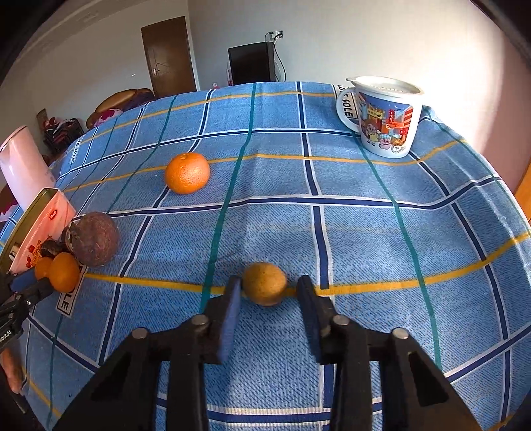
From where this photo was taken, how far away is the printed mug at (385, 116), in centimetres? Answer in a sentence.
From the viewpoint of this photo, the printed mug at (385, 116) is 17.9 centimetres away.
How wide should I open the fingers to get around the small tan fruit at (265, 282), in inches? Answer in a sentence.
The small tan fruit at (265, 282) is roughly 1.0 inches across.
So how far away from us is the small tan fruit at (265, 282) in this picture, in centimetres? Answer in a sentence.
The distance between the lens and the small tan fruit at (265, 282) is 10.9 centimetres.
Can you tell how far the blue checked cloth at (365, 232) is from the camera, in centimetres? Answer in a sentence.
The z-distance from the camera to the blue checked cloth at (365, 232) is 14.8 centimetres.
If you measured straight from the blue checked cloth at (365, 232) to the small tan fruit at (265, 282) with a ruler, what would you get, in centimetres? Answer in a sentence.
Taking depth into account, the blue checked cloth at (365, 232) and the small tan fruit at (265, 282) are 9.1 centimetres apart.
